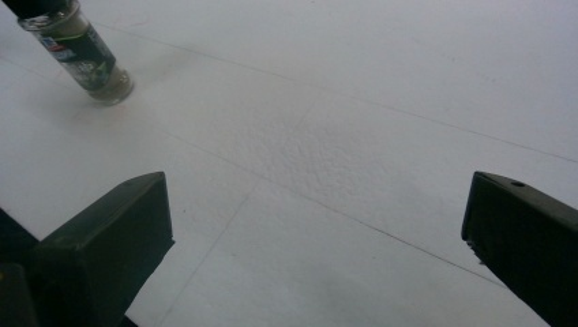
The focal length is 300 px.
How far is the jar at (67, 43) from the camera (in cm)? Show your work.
Real size: about 3.7 cm
Opposite edges: (54, 57), (89, 23)
Size in the image = sqrt((89 - 54)^2 + (57 - 23)^2) = 49 px
Distance from the camera = focal length * real size / size in the image = 300 * 3.7 / 49 = 22.7 cm
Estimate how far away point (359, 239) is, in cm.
17.0
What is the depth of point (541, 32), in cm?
24.6
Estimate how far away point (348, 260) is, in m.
0.17
